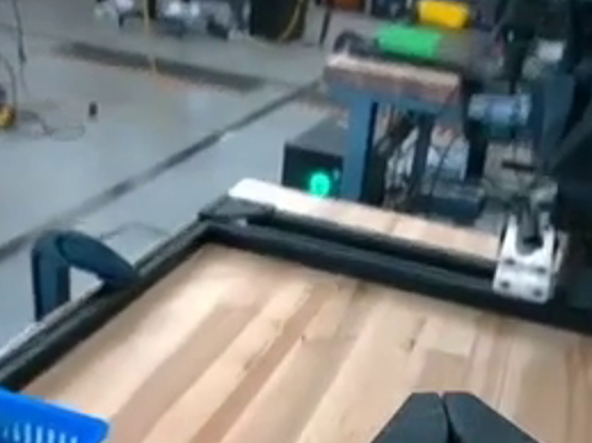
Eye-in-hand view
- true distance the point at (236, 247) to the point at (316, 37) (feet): 17.1
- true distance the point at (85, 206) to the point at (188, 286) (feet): 8.3
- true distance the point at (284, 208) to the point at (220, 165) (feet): 9.3
